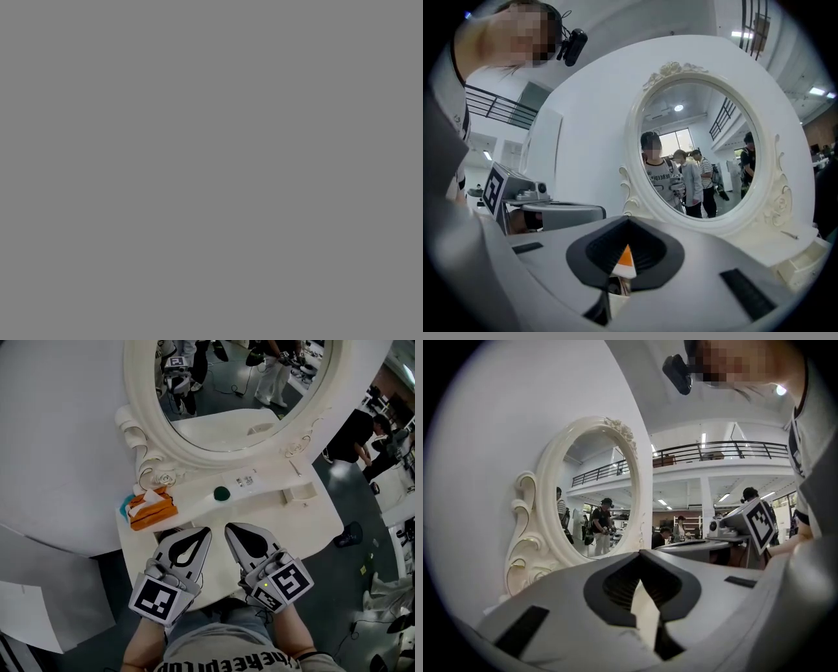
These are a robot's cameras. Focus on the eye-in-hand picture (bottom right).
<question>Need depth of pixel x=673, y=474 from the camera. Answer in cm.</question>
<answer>257.0 cm</answer>
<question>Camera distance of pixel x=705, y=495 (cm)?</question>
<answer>215.0 cm</answer>
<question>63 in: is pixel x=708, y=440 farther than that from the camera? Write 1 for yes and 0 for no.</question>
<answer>1</answer>
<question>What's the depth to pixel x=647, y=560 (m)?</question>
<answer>0.089 m</answer>
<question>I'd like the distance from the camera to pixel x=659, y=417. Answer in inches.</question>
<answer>89.2 in</answer>
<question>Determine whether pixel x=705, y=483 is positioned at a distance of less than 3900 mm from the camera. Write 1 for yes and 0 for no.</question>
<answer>1</answer>
